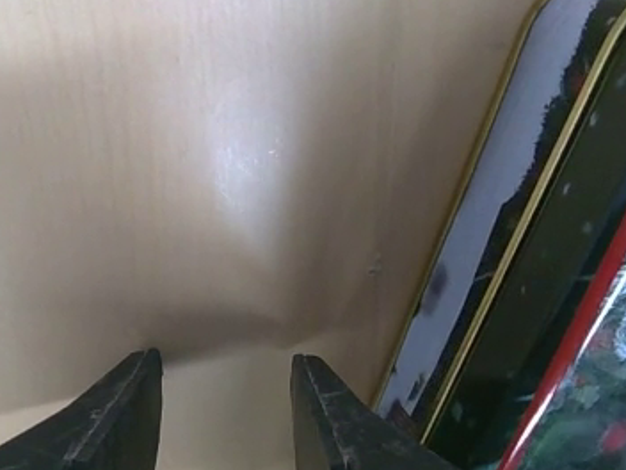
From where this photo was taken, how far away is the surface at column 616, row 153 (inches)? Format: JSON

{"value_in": 4.5}

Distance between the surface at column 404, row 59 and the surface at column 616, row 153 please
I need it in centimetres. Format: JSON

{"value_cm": 4.2}

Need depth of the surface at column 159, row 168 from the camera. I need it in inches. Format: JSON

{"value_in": 5.0}

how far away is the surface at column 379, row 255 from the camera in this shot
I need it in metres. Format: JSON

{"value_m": 0.153}

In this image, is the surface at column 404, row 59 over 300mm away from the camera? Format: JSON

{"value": false}

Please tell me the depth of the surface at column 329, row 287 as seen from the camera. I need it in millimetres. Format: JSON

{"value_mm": 152}

